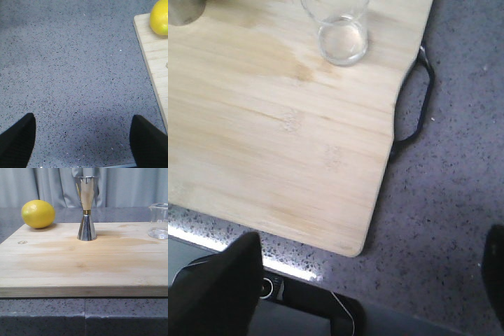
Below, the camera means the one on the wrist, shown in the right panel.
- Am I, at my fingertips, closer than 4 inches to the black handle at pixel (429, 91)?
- no
